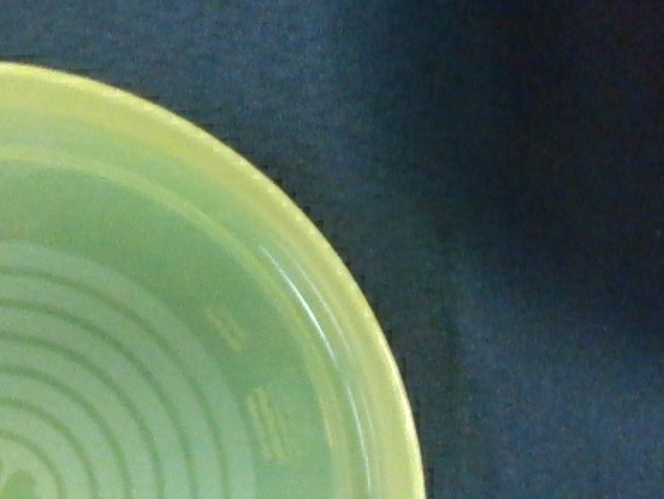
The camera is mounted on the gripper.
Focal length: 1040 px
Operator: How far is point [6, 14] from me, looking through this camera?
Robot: 0.230 metres
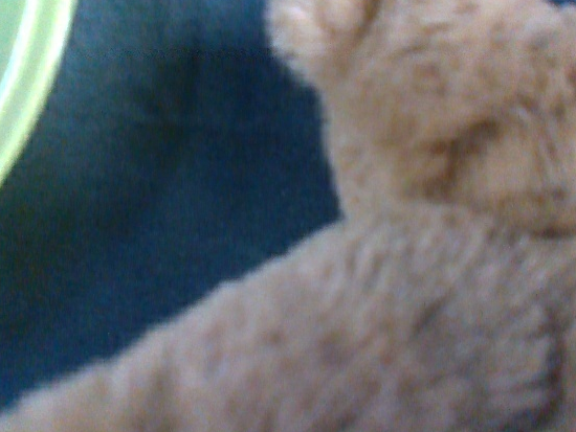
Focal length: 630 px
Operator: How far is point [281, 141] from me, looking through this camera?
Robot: 0.130 metres
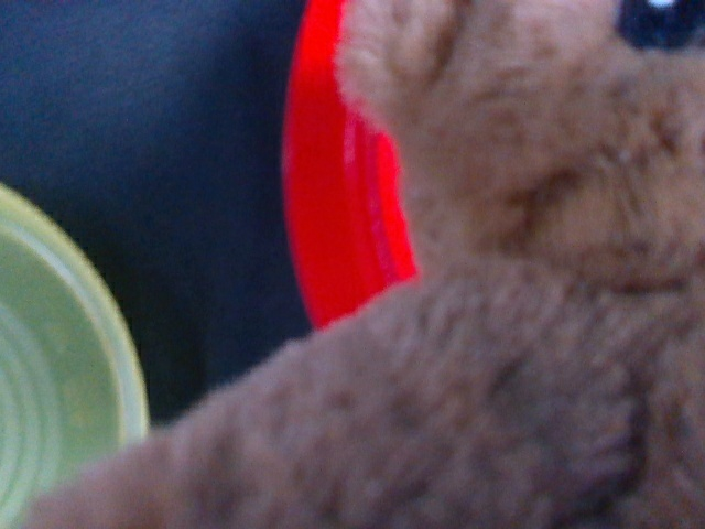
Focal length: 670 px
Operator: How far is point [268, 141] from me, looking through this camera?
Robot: 0.229 metres
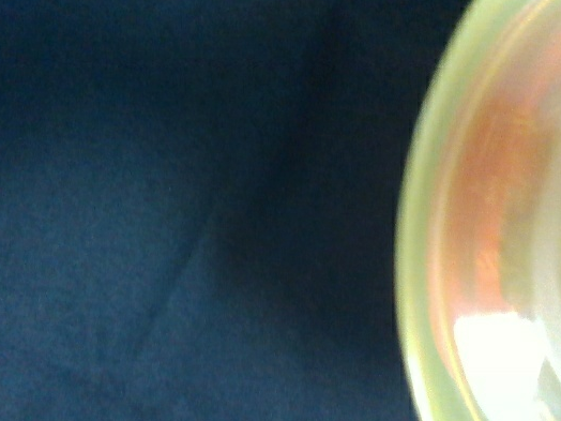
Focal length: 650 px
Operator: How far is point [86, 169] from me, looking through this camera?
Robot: 0.250 metres
